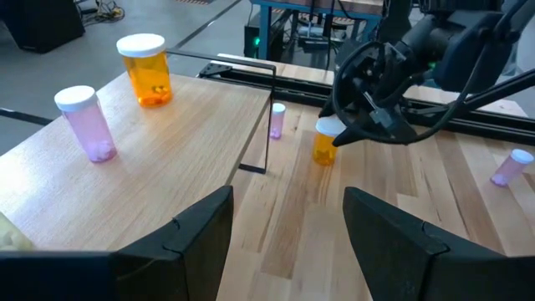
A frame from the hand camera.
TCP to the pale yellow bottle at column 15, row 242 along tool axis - 41 mm
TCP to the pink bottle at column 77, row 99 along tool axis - 102 mm
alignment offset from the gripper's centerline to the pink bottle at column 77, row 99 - left by 152 mm; up by 25 mm
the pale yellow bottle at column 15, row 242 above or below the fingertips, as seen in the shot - below
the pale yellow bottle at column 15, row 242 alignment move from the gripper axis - left by 169 mm; down by 54 mm
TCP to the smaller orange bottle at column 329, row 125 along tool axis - 316 mm
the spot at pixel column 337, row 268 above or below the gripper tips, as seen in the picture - below
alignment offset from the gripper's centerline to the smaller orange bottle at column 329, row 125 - right by 83 mm; down by 49 mm
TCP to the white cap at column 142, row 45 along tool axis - 182 mm
